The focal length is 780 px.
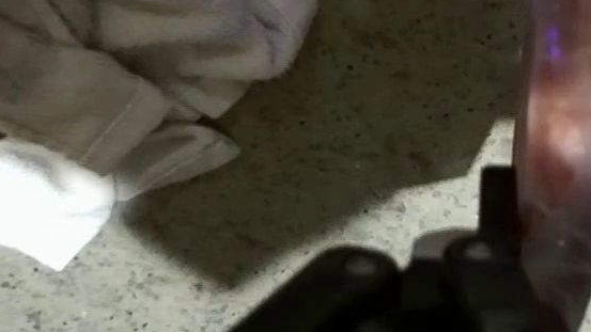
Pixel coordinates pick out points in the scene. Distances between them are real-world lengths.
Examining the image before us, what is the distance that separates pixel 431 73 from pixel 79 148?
15.1 cm

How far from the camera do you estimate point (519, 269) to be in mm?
118

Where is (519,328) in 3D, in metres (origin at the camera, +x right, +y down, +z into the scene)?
(0.028, 0.021, 0.097)

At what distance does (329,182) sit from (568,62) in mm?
247

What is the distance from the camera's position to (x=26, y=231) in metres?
0.38

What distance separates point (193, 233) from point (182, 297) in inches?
1.93

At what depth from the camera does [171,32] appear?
30.6 cm

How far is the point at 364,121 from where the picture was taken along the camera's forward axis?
363 millimetres

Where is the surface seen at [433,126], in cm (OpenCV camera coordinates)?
(6.5, -1.9, 36.5)

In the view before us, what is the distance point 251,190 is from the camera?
15.28 inches

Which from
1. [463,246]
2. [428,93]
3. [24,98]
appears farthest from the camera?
[428,93]

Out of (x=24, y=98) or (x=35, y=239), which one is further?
(x=35, y=239)

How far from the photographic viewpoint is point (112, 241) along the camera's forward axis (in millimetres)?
407

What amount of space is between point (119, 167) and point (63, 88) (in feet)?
0.17

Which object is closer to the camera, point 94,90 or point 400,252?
point 94,90

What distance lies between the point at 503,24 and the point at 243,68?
0.11 m

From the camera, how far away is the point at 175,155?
35.6cm

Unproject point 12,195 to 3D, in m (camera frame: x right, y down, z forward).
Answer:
(-0.120, 0.012, 0.361)

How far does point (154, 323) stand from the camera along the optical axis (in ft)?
1.47

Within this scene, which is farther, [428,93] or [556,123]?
[428,93]

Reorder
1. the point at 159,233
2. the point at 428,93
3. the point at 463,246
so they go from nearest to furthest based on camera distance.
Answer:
the point at 463,246
the point at 428,93
the point at 159,233

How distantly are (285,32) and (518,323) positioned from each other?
0.23 m

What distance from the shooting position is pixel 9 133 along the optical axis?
0.33m
